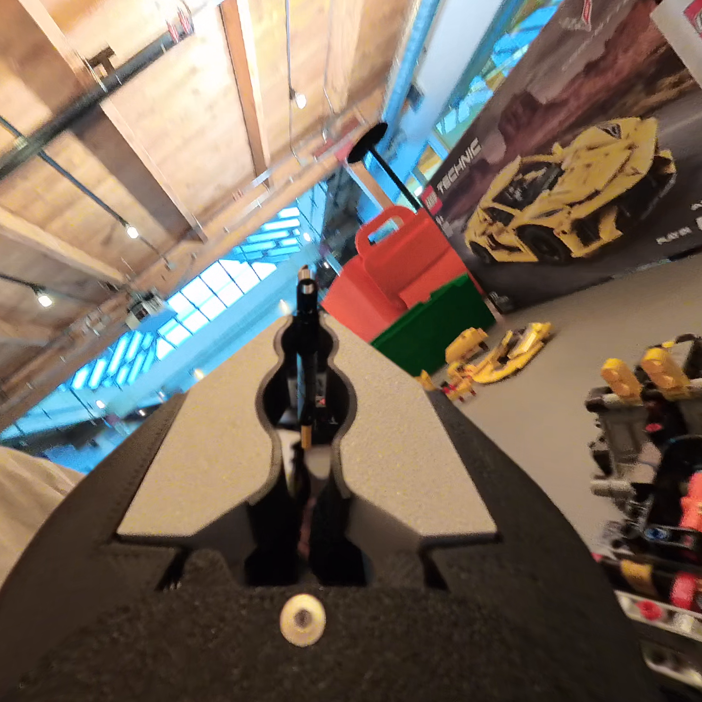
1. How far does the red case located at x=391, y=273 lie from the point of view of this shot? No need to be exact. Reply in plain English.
In camera coordinates, the red case located at x=391, y=273 has a depth of 0.90 meters.
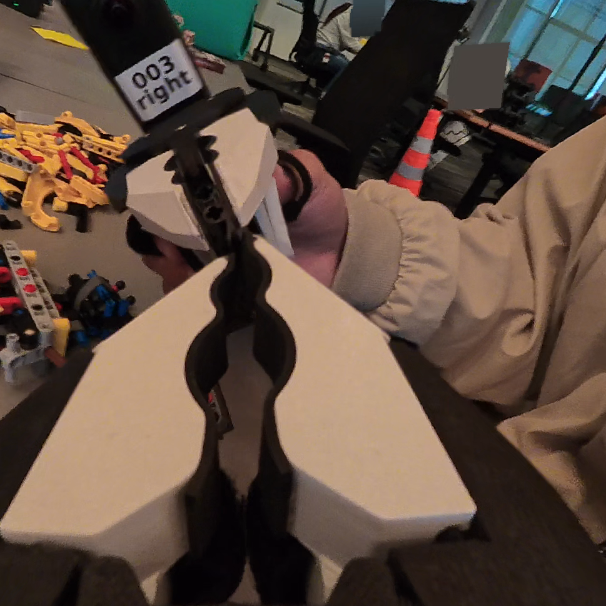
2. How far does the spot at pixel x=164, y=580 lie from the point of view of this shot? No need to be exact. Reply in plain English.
In camera coordinates, the spot at pixel x=164, y=580 has a depth of 0.18 meters.
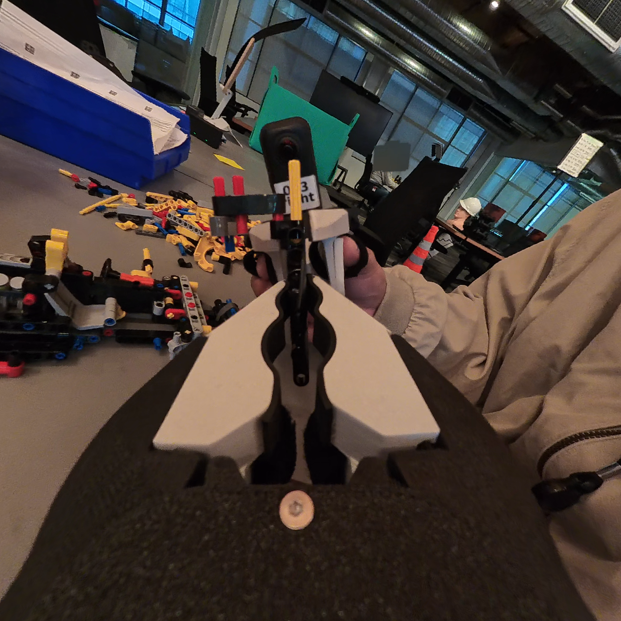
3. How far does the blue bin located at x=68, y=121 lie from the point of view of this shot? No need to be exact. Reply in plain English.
In camera coordinates, the blue bin located at x=68, y=121 has a depth of 0.37 meters.
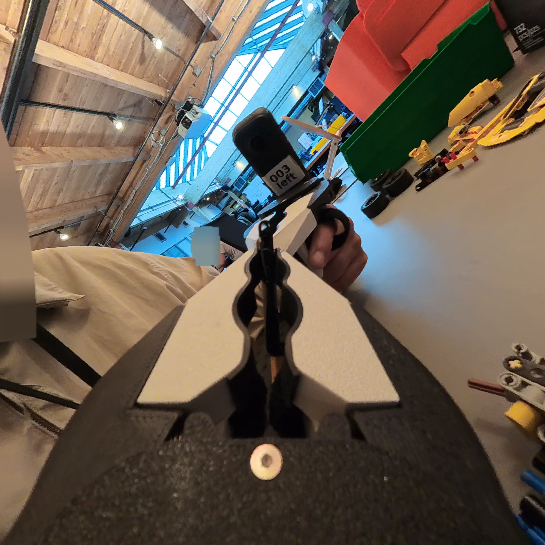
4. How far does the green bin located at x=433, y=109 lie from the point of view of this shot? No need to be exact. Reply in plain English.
In camera coordinates, the green bin located at x=433, y=109 has a depth of 0.48 meters.
